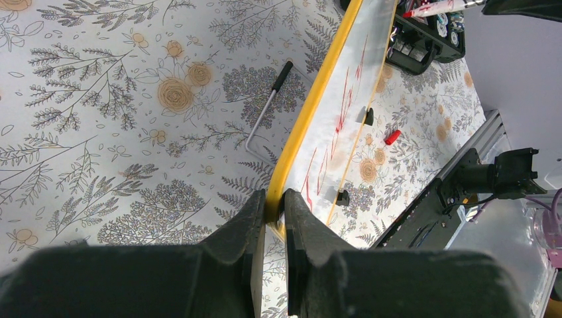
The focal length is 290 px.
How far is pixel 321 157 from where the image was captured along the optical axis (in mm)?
205

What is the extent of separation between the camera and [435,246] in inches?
22.17

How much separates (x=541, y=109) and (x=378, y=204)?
60.3 centimetres

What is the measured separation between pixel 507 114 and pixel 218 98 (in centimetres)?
84.4

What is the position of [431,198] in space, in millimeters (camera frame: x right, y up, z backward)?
(301, -74, -573)

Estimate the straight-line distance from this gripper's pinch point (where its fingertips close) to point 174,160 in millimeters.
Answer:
207

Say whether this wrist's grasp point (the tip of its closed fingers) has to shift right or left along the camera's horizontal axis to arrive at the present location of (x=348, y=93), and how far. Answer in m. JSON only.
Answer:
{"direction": "right", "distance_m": 0.058}

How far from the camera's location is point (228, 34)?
0.37 meters

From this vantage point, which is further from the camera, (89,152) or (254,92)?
(254,92)

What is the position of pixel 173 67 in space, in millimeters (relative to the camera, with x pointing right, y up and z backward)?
(-126, 109, -329)

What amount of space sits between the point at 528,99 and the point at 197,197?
2.889ft

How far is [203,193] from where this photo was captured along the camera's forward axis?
332mm

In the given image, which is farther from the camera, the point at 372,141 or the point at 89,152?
the point at 372,141

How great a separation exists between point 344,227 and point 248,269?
39.9cm

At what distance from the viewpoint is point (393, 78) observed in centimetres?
55.5

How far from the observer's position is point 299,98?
424mm

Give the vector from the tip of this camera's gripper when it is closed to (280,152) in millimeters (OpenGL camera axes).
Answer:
(-1, 33, -245)

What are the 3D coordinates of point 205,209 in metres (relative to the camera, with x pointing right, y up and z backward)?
(-0.089, -0.055, -0.331)

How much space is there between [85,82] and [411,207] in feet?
1.77

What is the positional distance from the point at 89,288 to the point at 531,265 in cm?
110.6

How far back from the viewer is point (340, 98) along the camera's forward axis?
206 mm

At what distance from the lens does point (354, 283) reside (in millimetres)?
32

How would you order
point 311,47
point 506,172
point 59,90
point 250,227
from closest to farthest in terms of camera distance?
point 250,227 → point 59,90 → point 311,47 → point 506,172

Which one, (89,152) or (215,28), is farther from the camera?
(215,28)

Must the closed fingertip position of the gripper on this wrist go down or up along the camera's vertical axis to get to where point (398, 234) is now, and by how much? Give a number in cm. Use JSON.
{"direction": "down", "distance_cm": 11.2}

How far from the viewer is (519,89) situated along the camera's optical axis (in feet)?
2.45

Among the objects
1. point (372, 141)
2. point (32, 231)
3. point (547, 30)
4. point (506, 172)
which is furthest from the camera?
point (547, 30)
